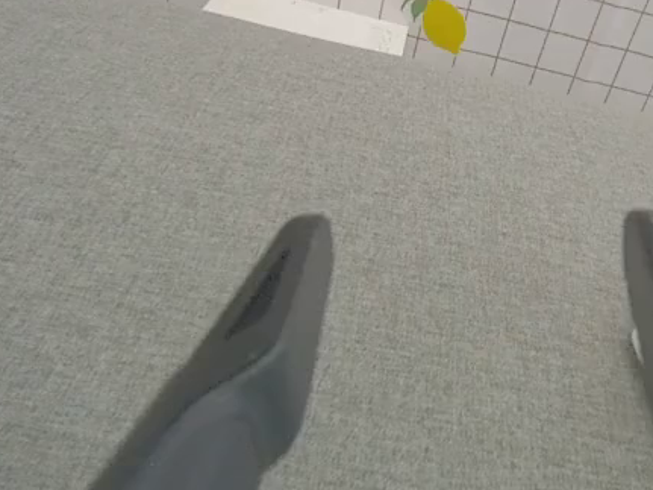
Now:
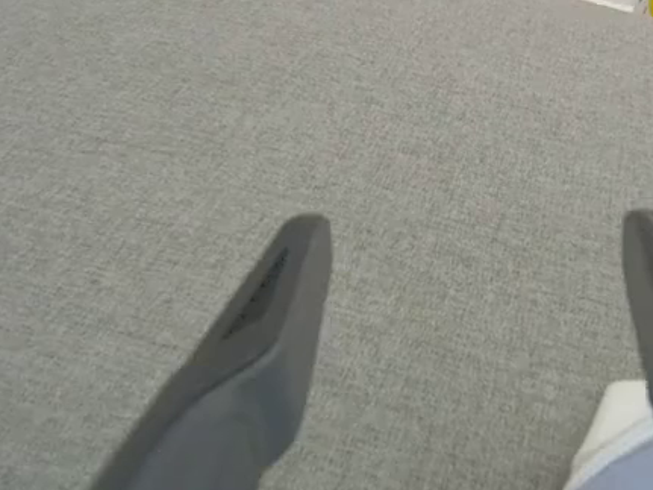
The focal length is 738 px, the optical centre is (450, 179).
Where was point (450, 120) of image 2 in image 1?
[110, 183]
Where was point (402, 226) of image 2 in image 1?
[29, 310]
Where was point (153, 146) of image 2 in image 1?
out of view
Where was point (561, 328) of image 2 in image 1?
hidden
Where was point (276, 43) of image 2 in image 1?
out of view
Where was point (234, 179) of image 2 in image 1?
out of view
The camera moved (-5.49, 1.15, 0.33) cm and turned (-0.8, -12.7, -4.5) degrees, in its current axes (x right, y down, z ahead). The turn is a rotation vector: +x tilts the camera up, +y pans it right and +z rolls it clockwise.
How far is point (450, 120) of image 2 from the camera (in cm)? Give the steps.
Same point in image 1: (110, 183)
Lens distortion: small
With the camera's turn undone = (110, 183) rotated by (0.8, 12.7, 4.5) degrees = (294, 154)
Parallax in x = 294 − 450 = -156 px
Pixels from centre = 294 − 450 = -156 px
Depth = (focal length × move right − pixels from centre × move ahead) / parallax = (738 × (-5.49) − (-156) × 0.33) / (-156) = (-4051.62 − (-51.48)) / (-156) = -4000.14 / (-156) = 25.6 cm
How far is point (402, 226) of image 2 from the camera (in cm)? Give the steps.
Same point in image 1: (29, 310)
Lens distortion: small
With the camera's turn undone = (29, 310) rotated by (0.8, 12.7, 4.5) degrees = (217, 264)
Parallax in x = 217 − 402 = -185 px
Pixels from centre = 217 − 450 = -233 px
Depth = (focal length × move right − pixels from centre × move ahead) / parallax = (738 × (-5.49) − (-233) × 0.33) / (-185) = (-4051.62 − (-76.89)) / (-185) = -3974.73 / (-185) = 21.5 cm
